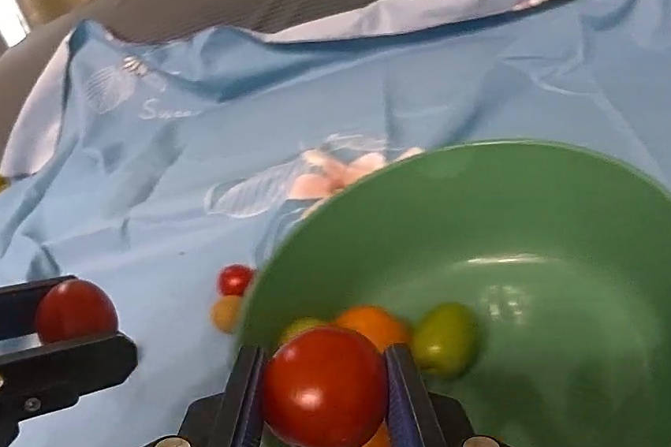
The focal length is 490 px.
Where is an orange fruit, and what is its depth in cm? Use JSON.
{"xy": [386, 330], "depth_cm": 23.0}
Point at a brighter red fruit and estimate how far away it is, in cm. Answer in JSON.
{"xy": [325, 387], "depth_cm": 10.1}
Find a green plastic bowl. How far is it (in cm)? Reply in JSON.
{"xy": [592, 284], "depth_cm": 23.0}
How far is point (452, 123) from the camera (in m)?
0.381
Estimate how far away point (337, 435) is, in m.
0.099
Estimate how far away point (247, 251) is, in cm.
36.2
